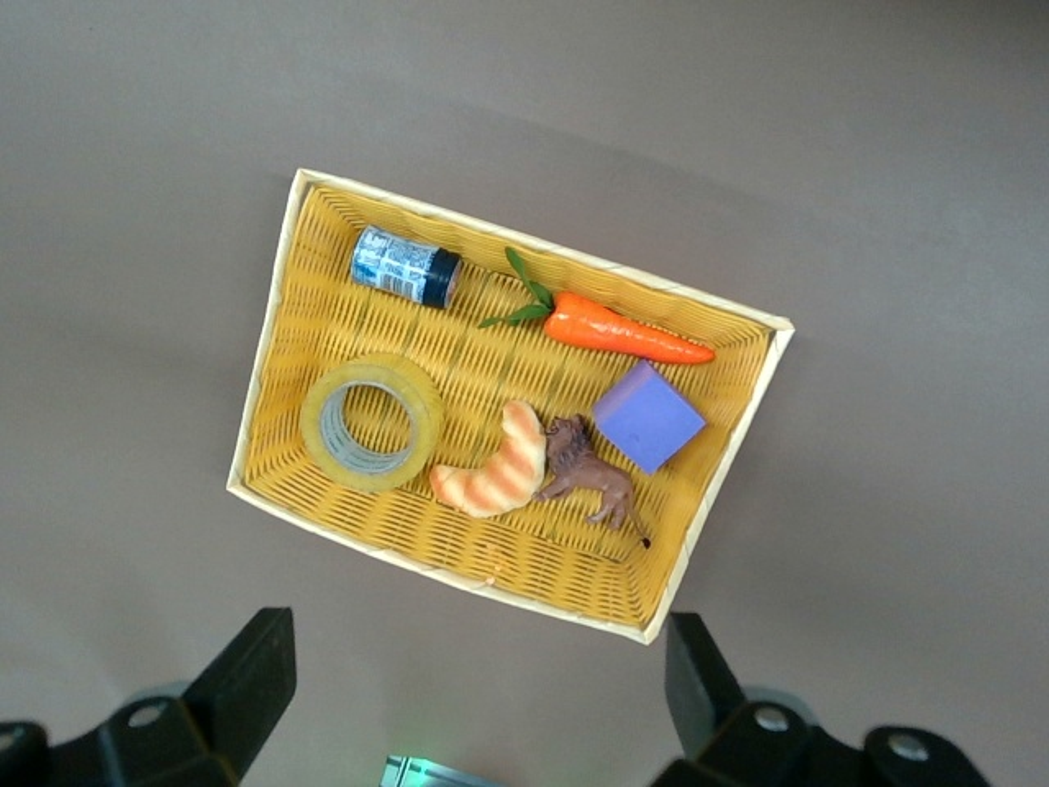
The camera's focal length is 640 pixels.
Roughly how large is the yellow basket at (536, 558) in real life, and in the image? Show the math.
Actual size ≈ 38.6 cm
Edges: (260, 337), (720, 484)
Size in the image = sqrt((720 - 260)^2 + (484 - 337)^2) = 483 px
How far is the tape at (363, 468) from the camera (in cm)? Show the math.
Actual size ≈ 12.0 cm
Edges: (308, 453), (439, 395)
Size in the image = sqrt((439 - 308)^2 + (453 - 395)^2) = 143 px
Distance = focal length * actual size / size in the image = 640 * 12.0 / 143 = 53.7 cm
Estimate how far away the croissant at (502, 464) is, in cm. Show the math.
Actual size ≈ 10.4 cm
Edges: (454, 507), (541, 430)
Size in the image = sqrt((541 - 454)^2 + (507 - 430)^2) = 116 px
Distance = focal length * actual size / size in the image = 640 * 10.4 / 116 = 57.4 cm
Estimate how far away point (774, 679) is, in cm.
60.7
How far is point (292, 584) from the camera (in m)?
0.626
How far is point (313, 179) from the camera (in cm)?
47.5
